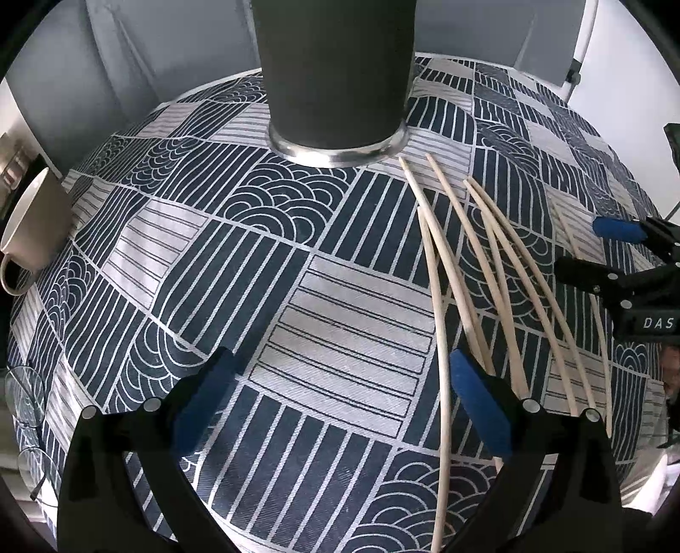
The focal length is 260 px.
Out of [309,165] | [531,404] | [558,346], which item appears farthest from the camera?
[309,165]

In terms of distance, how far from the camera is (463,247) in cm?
14.0

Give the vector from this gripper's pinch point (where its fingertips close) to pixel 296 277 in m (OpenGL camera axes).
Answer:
(-0.022, 0.035, -0.002)

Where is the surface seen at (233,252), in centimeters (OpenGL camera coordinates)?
(-6.0, 1.4, -14.0)

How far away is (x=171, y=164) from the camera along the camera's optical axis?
183mm

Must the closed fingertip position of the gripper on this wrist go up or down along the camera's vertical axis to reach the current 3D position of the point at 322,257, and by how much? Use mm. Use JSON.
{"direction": "up", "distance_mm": 45}

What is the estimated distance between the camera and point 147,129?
225mm

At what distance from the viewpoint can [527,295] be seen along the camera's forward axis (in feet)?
0.414

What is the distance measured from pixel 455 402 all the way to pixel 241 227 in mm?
150

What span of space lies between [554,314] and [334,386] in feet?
0.453

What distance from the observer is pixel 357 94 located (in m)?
0.128

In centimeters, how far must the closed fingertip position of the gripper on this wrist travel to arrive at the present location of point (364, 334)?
1.8

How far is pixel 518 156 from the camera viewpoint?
0.186 meters

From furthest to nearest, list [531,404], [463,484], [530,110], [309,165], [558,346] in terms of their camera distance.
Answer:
[530,110] > [309,165] > [558,346] > [463,484] > [531,404]

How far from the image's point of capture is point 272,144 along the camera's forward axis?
0.182 metres

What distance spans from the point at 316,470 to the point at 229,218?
5.81 inches

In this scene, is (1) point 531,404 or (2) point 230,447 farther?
(2) point 230,447

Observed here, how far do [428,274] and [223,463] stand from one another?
0.141m

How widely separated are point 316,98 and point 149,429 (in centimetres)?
17.5

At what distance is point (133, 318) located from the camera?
121mm

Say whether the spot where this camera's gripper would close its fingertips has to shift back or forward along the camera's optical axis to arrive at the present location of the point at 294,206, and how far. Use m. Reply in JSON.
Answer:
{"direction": "forward", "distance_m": 0.024}

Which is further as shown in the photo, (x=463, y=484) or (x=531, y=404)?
(x=463, y=484)

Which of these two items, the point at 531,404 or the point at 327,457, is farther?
the point at 327,457

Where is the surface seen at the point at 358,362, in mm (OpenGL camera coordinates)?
(9, -38, -114)

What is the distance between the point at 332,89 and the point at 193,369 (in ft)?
0.556

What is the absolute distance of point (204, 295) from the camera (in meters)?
0.129

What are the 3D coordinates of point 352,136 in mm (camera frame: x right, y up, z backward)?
(9, 93, -155)
